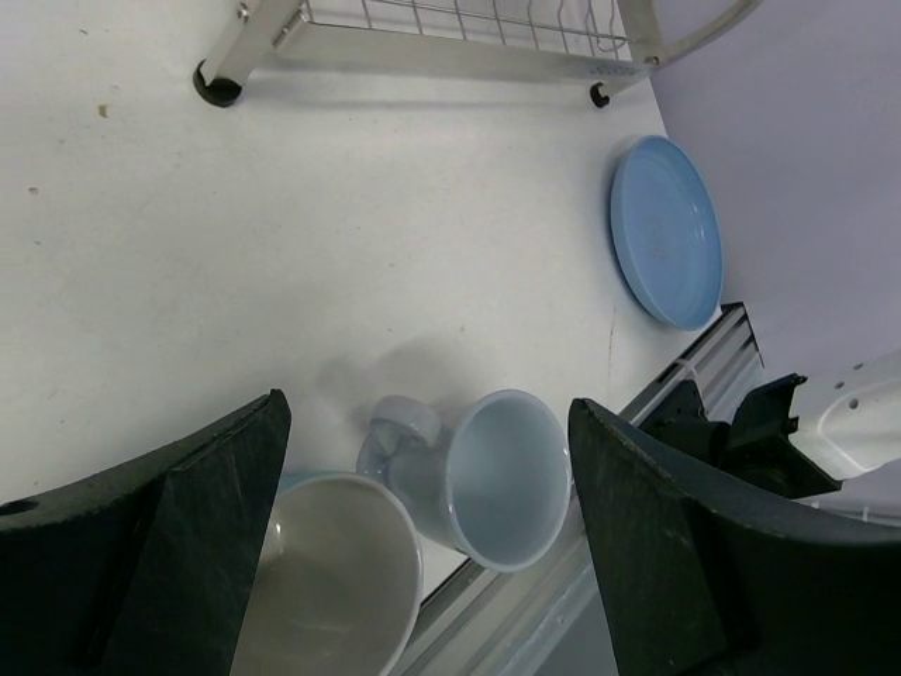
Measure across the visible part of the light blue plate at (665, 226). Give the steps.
Actual size ~ 19.6 cm
Edge pixels: (646, 137), (684, 329)
Size in the image = sqrt((684 - 646)**2 + (329 - 137)**2) = 196 px
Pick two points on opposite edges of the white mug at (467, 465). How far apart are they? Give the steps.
Actual size ~ 7.1 cm
Edge pixels: (445, 544), (488, 395)
Size in the image = sqrt((488 - 445)**2 + (544 - 395)**2) = 155 px
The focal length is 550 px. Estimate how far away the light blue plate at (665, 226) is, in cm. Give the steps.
Depth = focal length * actual size / size in the image = 550 * 19.6 / 196 = 55.0 cm
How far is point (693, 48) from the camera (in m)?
0.467
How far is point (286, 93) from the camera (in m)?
0.317
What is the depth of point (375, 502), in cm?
21.1
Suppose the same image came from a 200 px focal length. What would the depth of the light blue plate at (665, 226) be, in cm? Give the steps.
Depth = focal length * actual size / size in the image = 200 * 19.6 / 196 = 20.0 cm
